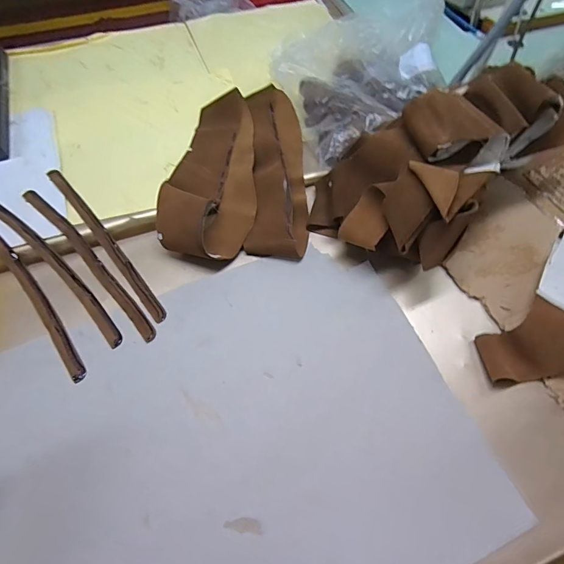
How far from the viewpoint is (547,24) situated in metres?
0.801

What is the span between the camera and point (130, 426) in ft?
1.377

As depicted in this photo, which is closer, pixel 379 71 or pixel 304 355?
pixel 304 355

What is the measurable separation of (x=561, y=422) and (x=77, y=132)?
31.57 inches

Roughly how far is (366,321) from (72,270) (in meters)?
0.401

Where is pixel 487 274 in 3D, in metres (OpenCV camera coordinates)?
(0.278, -0.010, 0.518)

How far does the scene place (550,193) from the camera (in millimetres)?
565

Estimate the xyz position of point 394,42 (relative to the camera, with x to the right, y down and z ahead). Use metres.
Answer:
(0.196, -0.416, 0.666)

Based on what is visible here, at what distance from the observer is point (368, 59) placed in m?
0.664

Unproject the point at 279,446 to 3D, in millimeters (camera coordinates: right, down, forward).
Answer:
(-2, 177, 412)

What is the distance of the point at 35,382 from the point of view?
0.443 meters

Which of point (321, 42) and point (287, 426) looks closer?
point (287, 426)

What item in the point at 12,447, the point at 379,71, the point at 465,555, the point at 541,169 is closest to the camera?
the point at 465,555

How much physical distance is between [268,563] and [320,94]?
0.636 metres

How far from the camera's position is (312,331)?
0.482 m

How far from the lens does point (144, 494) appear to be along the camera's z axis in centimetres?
39.0

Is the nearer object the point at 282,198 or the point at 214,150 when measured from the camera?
the point at 282,198

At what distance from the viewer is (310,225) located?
0.558m

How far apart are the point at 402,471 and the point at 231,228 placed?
14.51 inches

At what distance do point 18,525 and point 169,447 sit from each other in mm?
160

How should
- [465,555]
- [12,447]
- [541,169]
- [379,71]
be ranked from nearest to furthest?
[465,555], [12,447], [541,169], [379,71]

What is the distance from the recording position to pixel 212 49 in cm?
77.7

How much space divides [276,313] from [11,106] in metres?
0.596
